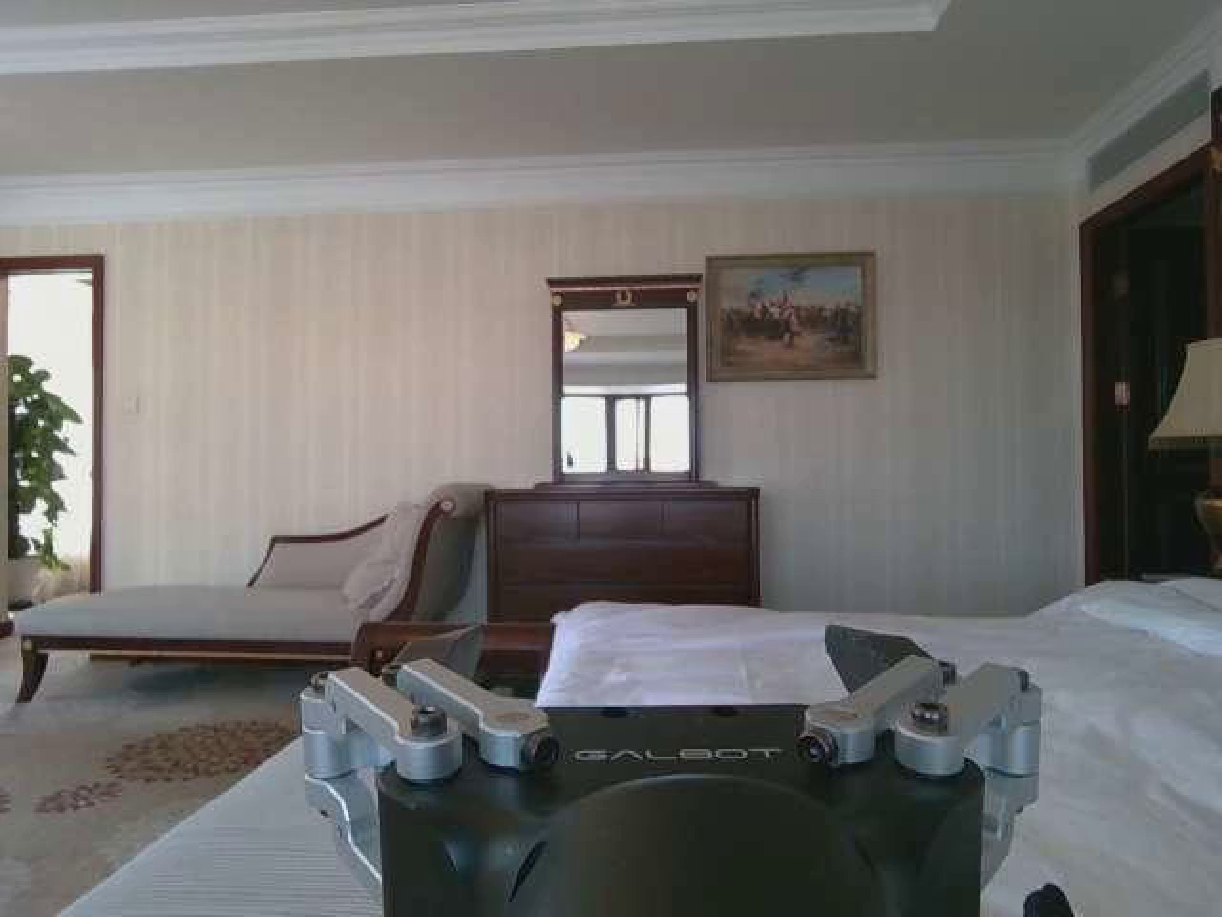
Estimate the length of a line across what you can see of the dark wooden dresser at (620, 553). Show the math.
Real span ≈ 112.2 cm
Opposite edges: (487, 553), (757, 553)
Span in the image = 757 − 487 = 270 px
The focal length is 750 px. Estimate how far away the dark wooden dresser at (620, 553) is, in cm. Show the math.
Distance = focal length × real span ÷ span in the image = 750 × 112.2 ÷ 270 = 311.7 cm
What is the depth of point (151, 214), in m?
3.774
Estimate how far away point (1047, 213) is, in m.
3.514
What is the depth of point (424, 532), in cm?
292.4
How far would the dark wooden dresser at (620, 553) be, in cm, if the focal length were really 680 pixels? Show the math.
Distance = focal length × real span ÷ span in the image = 680 × 112.2 ÷ 270 = 282.6 cm
